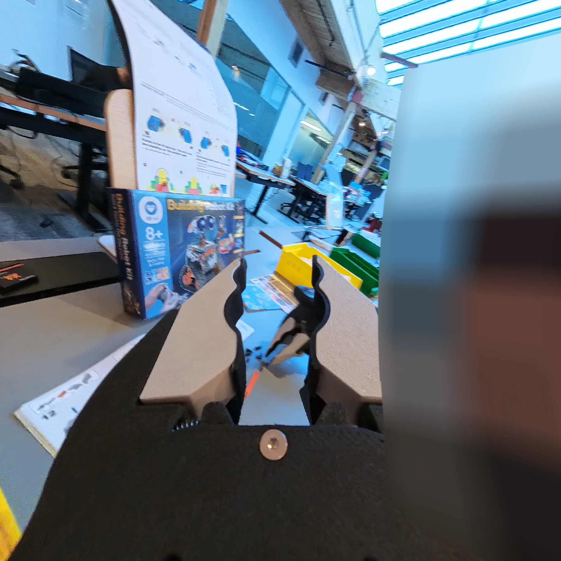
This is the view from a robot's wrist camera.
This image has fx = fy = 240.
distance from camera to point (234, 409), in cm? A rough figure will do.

Roughly 37 cm

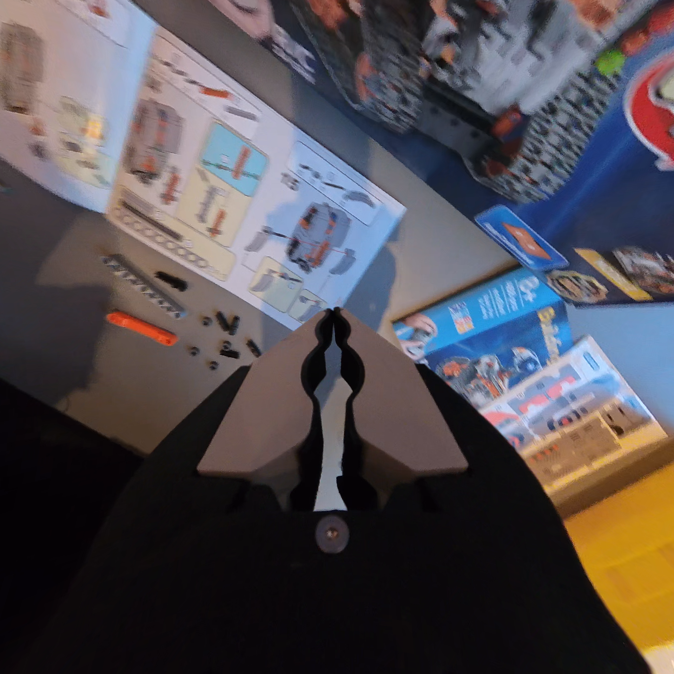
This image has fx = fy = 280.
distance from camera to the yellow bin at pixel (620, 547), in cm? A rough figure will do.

Roughly 25 cm

